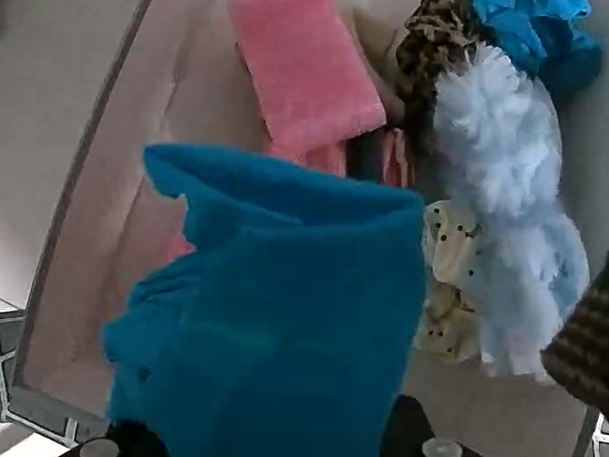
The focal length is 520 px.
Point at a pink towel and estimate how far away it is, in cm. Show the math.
Position in the image: (307, 61)
Opposite edges: (252, 82), (355, 46)
Apparent span = sqrt((355 - 252)^2 + (82 - 46)^2) = 109 px
Actual span: about 4.2 cm
Distance from the camera = focal length * actual span / apparent span = 520 * 4.2 / 109 = 20.0 cm
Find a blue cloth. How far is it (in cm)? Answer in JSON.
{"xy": [535, 2], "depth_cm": 19.3}
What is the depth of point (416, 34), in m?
0.202
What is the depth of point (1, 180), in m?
0.776
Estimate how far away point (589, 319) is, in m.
0.067
